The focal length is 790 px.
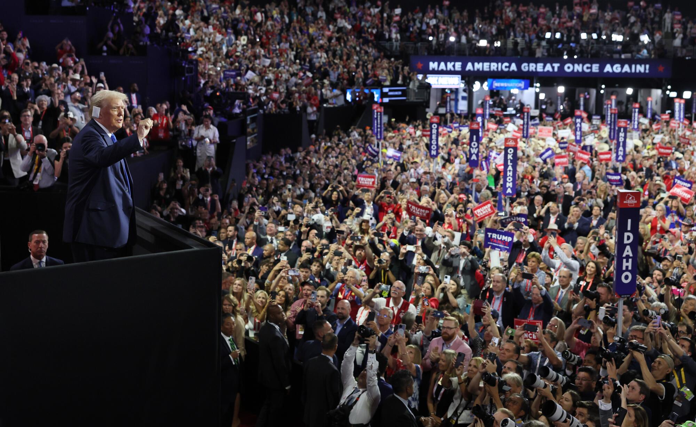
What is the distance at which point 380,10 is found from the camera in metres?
42.3

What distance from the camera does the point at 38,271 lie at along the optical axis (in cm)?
341

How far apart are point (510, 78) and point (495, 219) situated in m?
32.7

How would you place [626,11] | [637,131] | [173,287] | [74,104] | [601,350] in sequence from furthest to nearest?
1. [626,11]
2. [637,131]
3. [74,104]
4. [601,350]
5. [173,287]

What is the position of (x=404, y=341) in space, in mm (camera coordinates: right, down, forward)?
(509, 1159, 7199)

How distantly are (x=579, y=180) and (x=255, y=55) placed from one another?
495 inches

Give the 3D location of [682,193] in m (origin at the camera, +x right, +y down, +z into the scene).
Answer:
(5.86, -0.36, 13.94)

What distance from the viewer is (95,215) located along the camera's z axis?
13.2 feet

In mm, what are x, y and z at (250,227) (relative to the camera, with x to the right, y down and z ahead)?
(-1628, 234, 13203)

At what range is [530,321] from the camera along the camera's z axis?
7.64m

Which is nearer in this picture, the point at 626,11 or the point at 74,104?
the point at 74,104

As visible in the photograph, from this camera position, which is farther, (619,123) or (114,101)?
(619,123)

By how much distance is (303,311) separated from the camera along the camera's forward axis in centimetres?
838

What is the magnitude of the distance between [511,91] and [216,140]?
1361 inches

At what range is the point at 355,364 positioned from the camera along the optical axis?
7.42m

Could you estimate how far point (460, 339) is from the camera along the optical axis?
7.65 m

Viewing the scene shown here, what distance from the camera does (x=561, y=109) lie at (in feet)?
150

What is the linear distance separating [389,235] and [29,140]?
6011 millimetres

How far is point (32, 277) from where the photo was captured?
3389 millimetres

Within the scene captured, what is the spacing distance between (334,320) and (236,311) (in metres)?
1.02

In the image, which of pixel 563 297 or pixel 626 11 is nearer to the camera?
pixel 563 297

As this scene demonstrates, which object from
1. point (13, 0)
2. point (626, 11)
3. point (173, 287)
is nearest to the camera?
point (173, 287)

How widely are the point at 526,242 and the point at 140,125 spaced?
335 inches
